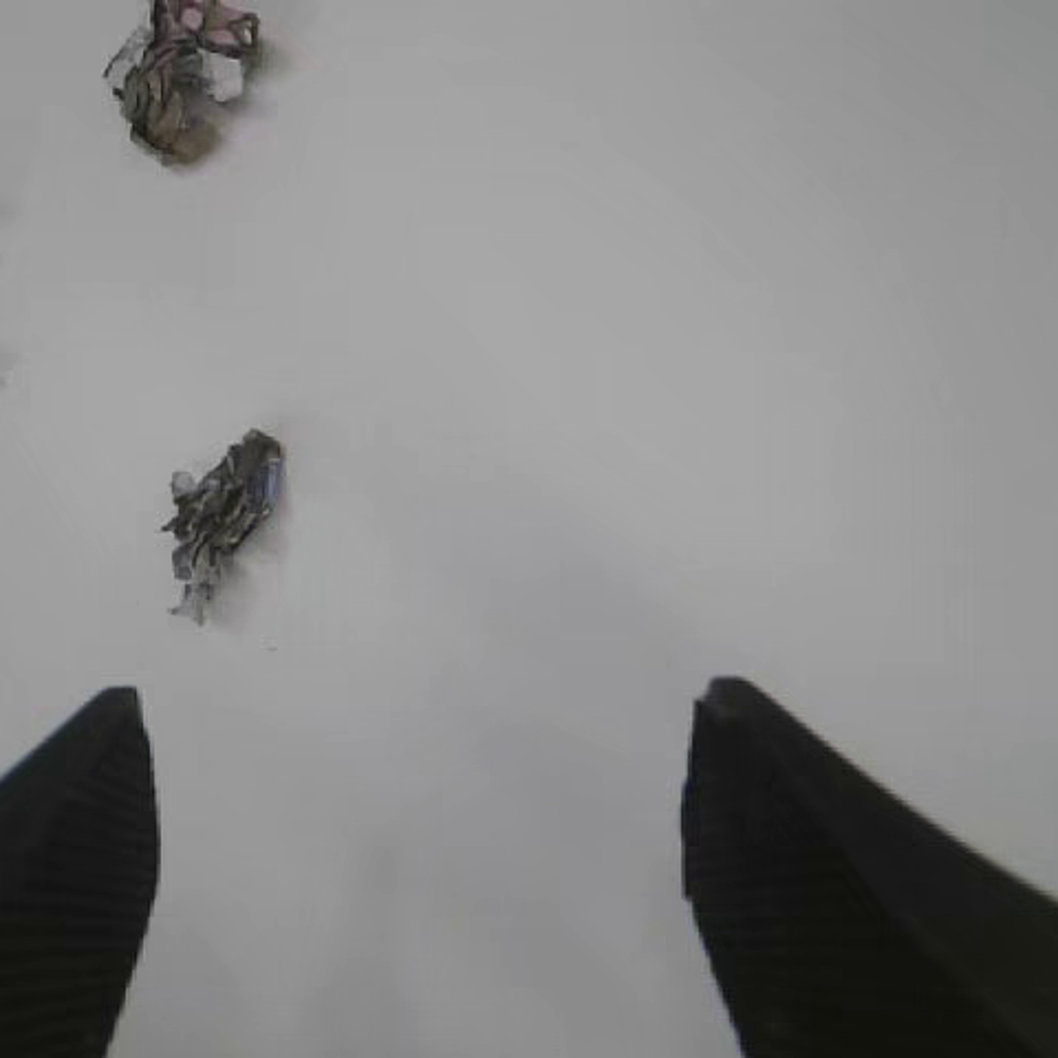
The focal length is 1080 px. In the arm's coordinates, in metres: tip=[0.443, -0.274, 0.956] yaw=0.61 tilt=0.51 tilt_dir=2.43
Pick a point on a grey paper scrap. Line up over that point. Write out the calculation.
Grey paper scrap: pixel (221, 510)
Where the gripper would land: (487, 623)
Gap right in the image ≈ -0.073 m
Gap up in the image ≈ 0.032 m
Image right, in the arm's axes = (cos(yaw), sin(yaw)) = (cos(0.61), sin(0.61)) = (0.820, 0.573)
Image up, in the arm's axes = (-sin(yaw), cos(yaw)) = (-0.573, 0.820)
Move = gap right × image right + gap up × image up = -0.073 × (0.820, 0.573) + 0.032 × (-0.573, 0.820) = (-0.078, -0.016) m
New position = tip + move = (0.443, -0.274) + (-0.078, -0.016) = (0.365, -0.290) m
Distance to move = √((-0.078)² + (-0.016)²) = 0.080 m
Lined up to begin with (within 0.02 m)? 0.080 ≥ 0.02, so no
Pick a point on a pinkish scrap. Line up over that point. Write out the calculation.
Pinkish scrap: pixel (179, 76)
Where the gripper would land: (487, 623)
Gap right in the image ≈ -0.087 m
Gap up in the image ≈ 0.158 m
Image right, in the arm's axes = (cos(yaw), sin(yaw)) = (cos(0.61), sin(0.61)) = (0.820, 0.573)
Image up, in the arm's axes = (-sin(yaw), cos(yaw)) = (-0.573, 0.820)
Move = gap right × image right + gap up × image up = -0.087 × (0.820, 0.573) + 0.158 × (-0.573, 0.820) = (-0.162, 0.080) m
New position = tip + move = (0.443, -0.274) + (-0.162, 0.080) = (0.281, -0.194) m
Distance to move = √((-0.162)² + 0.080²) = 0.181 m
Lined up to begin with (within 0.02 m)? 0.181 ≥ 0.02, so no
